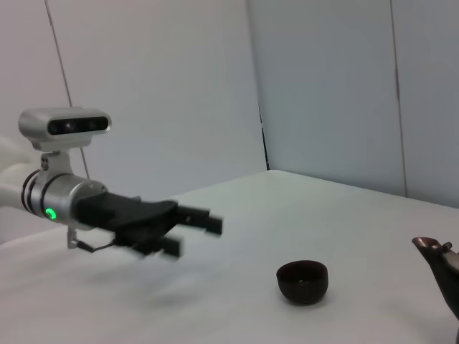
**Please give distance of the teacup at (303, 280) from the spout at (434, 251). Answer in a sentence.**
The spout lies at a distance from the teacup of about 18.6 cm.

**Depth of the spout from the viewer? Answer in a sentence.**
The range from the camera to the spout is 29.2 cm.

**Let me know the depth of the teacup. Answer in a sentence.**
The camera depth at the teacup is 45.7 cm.

**check: width of the teacup < 2 cm? (Y/N)**
N

